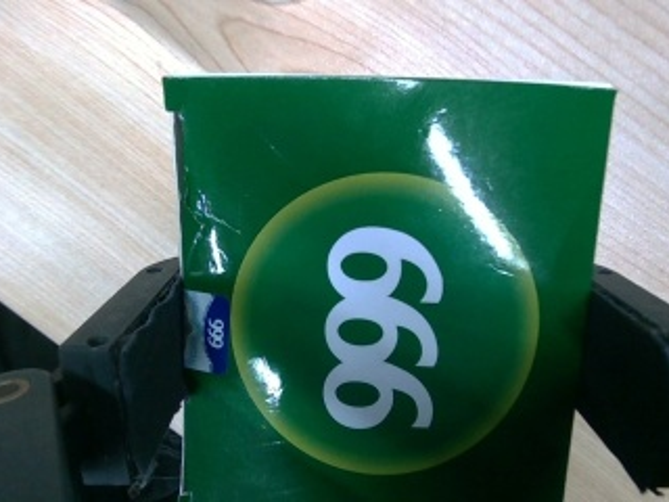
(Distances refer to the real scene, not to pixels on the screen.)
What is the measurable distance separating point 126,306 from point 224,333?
0.017 m

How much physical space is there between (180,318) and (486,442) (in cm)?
5.9

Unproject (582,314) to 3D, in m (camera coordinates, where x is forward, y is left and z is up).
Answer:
(0.079, -0.043, -0.011)

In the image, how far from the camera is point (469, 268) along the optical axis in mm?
76

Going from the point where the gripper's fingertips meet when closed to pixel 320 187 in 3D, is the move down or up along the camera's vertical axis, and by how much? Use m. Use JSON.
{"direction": "up", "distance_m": 0.017}

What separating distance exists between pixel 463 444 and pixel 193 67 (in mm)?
140

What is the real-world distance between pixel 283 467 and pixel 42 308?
13.5cm

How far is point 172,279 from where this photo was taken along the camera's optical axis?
0.083 m

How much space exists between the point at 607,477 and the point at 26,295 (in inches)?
8.82

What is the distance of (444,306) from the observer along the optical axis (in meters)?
0.077

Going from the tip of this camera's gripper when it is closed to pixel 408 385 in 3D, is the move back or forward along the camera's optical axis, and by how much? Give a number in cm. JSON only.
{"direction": "back", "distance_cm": 3.3}

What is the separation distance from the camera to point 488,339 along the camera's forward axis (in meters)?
0.078

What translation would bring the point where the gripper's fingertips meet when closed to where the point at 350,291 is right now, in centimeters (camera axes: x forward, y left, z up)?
(-3.5, 0.5, 0.0)

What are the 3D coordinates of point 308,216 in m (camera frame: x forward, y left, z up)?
(0.076, 0.004, 0.006)

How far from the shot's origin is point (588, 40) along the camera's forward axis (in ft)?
0.467

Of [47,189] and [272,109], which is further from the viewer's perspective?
[47,189]

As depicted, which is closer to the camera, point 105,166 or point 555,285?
point 555,285

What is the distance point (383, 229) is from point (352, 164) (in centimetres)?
1.2

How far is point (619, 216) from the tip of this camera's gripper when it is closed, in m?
0.095

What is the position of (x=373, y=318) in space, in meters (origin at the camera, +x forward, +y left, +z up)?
(0.078, -0.007, -0.012)

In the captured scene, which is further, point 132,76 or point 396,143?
point 132,76

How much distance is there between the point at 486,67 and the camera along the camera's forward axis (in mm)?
146

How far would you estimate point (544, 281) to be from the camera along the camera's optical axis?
0.253 ft

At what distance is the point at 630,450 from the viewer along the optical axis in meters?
0.072

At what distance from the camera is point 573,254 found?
0.250ft
